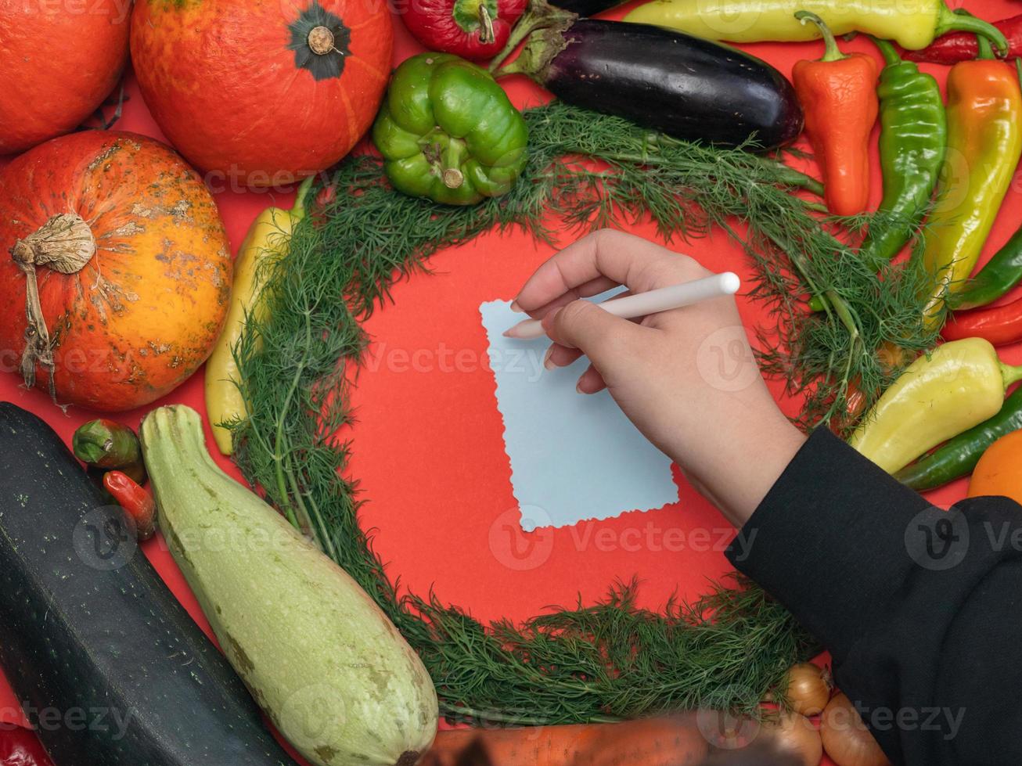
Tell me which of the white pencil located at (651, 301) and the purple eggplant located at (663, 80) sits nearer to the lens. white pencil
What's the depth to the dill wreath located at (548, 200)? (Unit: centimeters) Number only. 79.9
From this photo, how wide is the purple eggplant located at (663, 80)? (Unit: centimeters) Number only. 6.0
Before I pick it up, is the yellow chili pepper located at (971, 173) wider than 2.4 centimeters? yes
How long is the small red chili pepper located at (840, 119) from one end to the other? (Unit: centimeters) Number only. 12.1
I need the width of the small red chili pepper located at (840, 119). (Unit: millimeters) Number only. 43
